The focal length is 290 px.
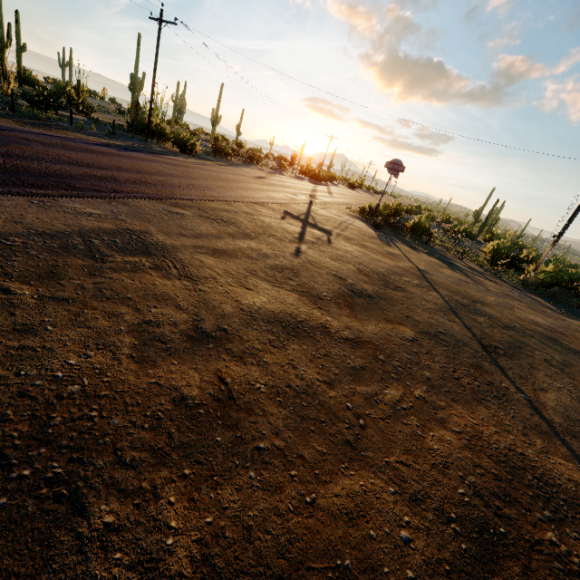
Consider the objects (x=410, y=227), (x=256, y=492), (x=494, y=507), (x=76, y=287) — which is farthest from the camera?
(x=410, y=227)

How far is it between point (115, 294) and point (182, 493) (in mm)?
2911

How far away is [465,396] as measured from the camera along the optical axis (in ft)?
17.1

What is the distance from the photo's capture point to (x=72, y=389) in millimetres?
2707

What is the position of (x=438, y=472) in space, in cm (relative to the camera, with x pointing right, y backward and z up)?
(178, -348, -219)

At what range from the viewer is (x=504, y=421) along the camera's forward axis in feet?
16.0

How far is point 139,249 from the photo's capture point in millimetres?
5590

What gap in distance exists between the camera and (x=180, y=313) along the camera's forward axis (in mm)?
4262

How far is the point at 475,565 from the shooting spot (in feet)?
8.84

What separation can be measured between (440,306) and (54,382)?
948cm

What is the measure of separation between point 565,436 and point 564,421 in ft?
1.70

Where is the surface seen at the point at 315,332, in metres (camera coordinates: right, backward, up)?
(0.48, -5.34, -0.78)

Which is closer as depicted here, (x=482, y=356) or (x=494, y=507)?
(x=494, y=507)

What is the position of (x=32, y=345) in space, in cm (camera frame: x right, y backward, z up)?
(-264, -297, -57)

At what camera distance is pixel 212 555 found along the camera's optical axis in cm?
206

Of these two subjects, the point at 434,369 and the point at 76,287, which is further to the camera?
the point at 434,369

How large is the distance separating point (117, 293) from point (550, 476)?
6.67 m

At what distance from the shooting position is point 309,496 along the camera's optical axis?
2.70 m

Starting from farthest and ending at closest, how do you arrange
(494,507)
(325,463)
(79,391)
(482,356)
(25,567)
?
(482,356) → (494,507) → (325,463) → (79,391) → (25,567)

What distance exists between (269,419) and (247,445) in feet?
1.39

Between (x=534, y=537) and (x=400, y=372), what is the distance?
2487 millimetres

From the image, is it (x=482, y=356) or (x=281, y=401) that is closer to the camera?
(x=281, y=401)

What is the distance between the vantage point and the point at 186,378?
10.8 ft
